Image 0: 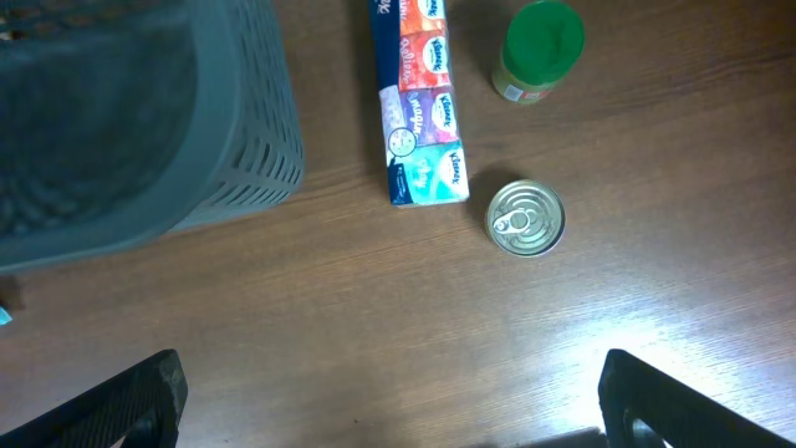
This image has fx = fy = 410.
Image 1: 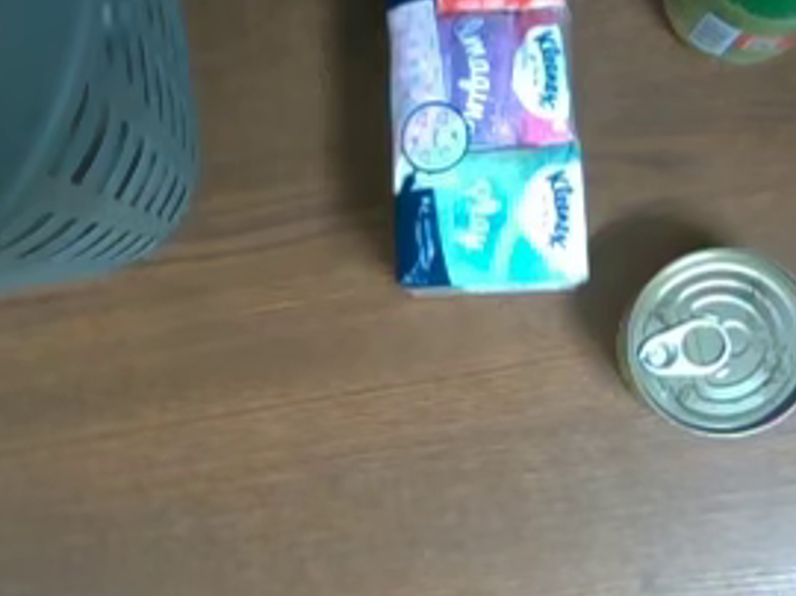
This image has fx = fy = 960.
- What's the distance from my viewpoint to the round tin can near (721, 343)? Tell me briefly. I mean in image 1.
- The camera is separated from the round tin can near (721, 343) by 38.5 centimetres.
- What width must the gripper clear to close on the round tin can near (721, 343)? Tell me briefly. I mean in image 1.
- The round tin can near (721, 343) is approximately 7.5 centimetres in width.
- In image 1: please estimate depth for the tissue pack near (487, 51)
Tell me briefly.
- The range from the camera to the tissue pack near (487, 51) is 37.1 centimetres.
